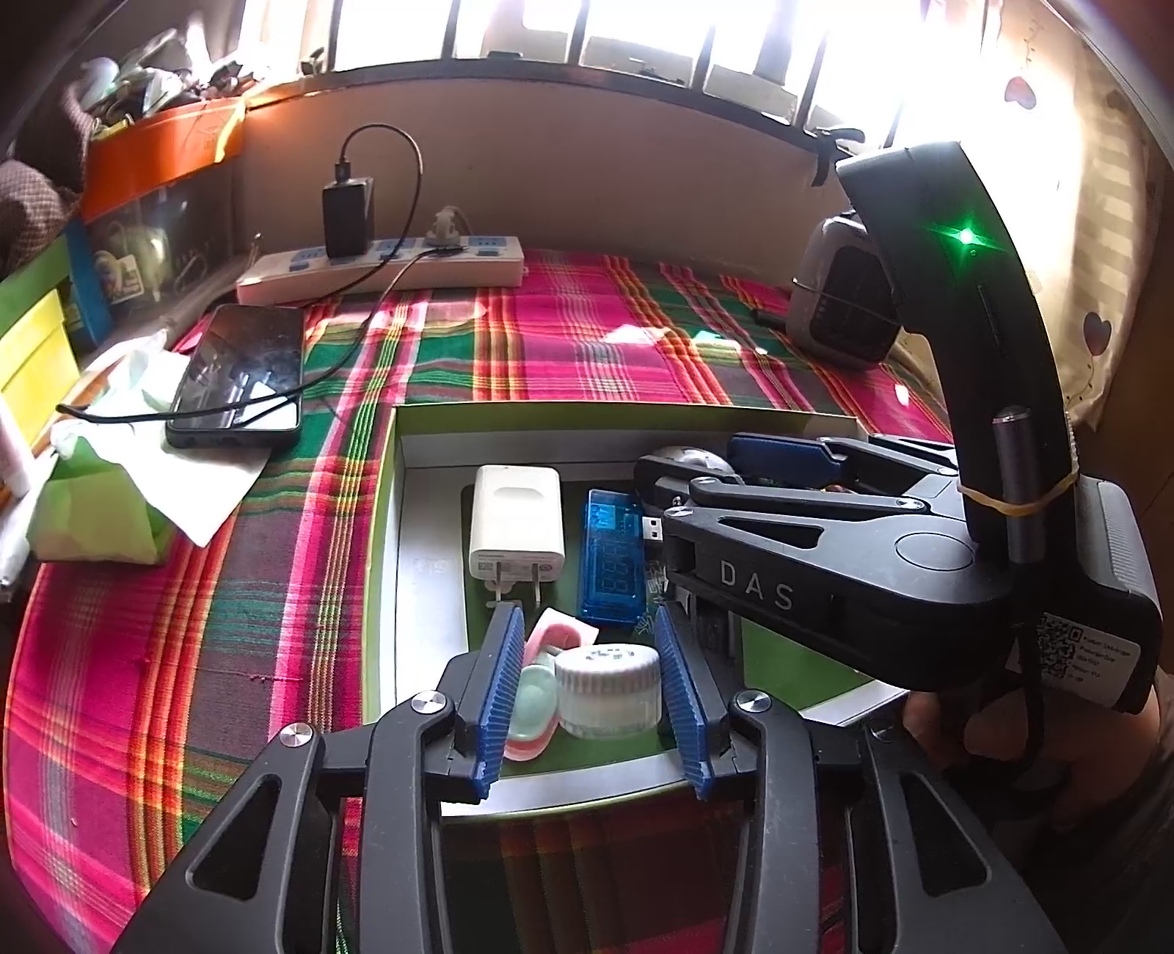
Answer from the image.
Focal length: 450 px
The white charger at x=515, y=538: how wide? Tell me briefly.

Approximately 1.2 in.

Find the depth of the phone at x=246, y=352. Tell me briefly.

Estimated at 8.0 in.

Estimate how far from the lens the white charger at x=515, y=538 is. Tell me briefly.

5.9 in, roughly.

